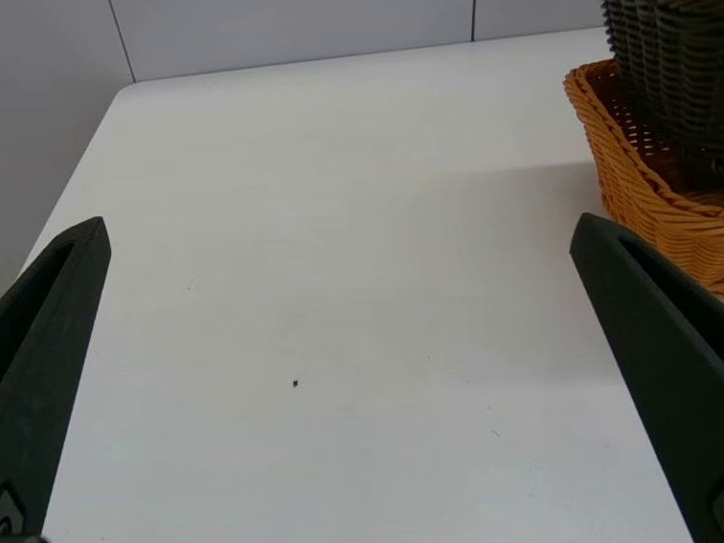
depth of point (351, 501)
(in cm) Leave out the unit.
30.9
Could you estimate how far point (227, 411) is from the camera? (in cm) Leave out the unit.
35.2
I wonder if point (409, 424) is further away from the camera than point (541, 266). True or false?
false
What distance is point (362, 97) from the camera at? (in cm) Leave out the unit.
63.3
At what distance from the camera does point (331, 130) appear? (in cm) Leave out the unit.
58.6
